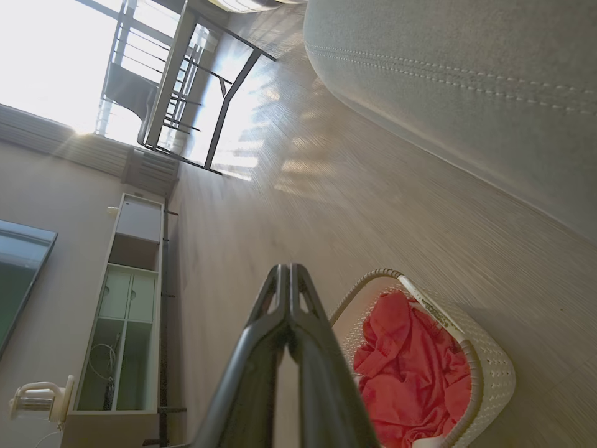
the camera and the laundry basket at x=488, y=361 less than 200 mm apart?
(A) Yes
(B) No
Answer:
B
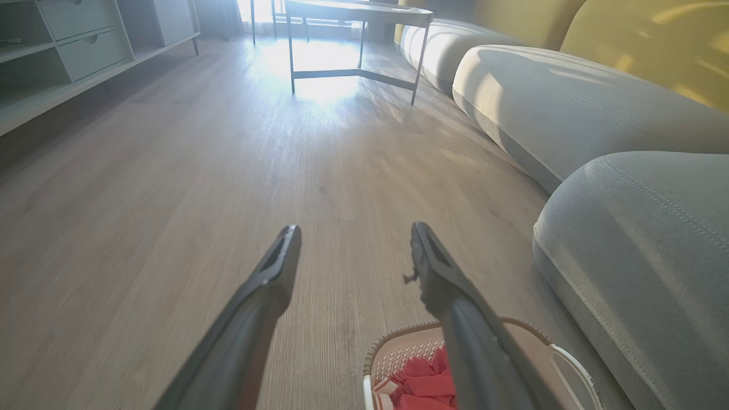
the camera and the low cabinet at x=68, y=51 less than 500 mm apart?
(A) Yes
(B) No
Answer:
B
